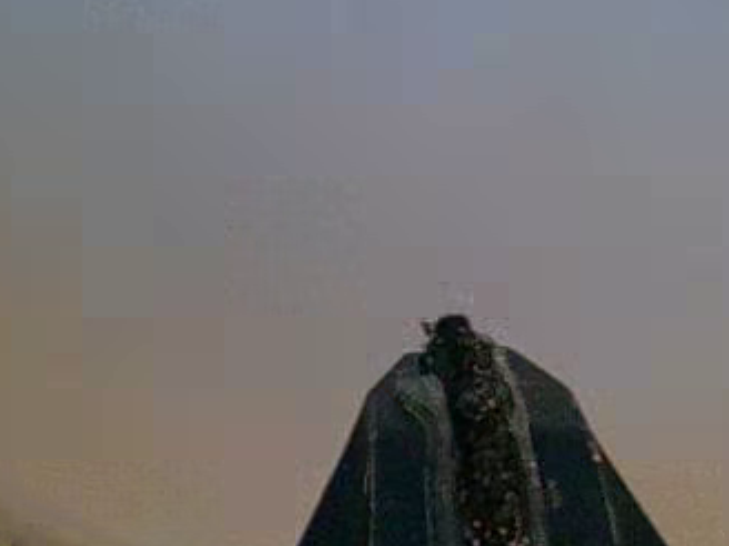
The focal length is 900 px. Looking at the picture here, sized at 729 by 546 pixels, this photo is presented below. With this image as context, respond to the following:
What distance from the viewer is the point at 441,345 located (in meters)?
0.098

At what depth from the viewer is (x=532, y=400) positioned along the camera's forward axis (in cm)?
8.9

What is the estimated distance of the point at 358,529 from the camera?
0.078 m

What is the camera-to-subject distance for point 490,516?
0.250 ft

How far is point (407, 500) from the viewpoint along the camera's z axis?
0.079 metres

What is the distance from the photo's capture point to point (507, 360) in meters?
0.095

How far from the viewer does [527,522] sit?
0.075 m
